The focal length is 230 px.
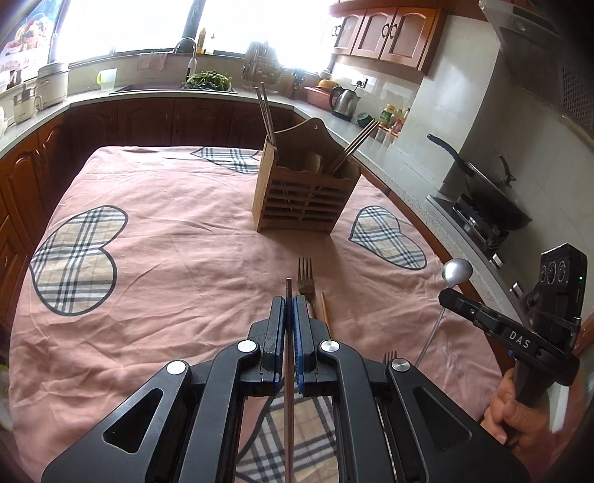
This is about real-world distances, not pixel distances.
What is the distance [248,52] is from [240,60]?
150 mm

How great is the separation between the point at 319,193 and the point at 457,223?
1.602 feet

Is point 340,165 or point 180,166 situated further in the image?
point 180,166

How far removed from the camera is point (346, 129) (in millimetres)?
1059

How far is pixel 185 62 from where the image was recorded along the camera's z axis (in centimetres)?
116.1

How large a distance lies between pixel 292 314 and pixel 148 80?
1.922 metres

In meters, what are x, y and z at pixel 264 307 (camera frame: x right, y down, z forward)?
(-0.026, 0.077, 0.271)

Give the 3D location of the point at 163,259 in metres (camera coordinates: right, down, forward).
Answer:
(-0.161, 0.020, 0.272)

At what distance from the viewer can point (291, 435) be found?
0.100 metres

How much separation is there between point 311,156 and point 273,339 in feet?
1.001

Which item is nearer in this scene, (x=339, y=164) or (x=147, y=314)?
(x=147, y=314)

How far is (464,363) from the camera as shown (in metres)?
0.264

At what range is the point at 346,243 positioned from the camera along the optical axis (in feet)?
1.356

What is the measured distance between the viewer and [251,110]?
1.180 m

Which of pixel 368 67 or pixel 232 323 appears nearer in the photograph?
pixel 232 323

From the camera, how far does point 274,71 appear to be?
1329 millimetres

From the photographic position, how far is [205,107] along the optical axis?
3.547 feet

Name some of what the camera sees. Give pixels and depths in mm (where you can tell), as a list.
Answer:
- wooden chopstick (325, 312): 283 mm
- stove (475, 223): 586 mm
- wooden slatted utensil holder (306, 186): 333 mm
- fork (305, 284): 313 mm
- thin metal chopstick (288, 356)
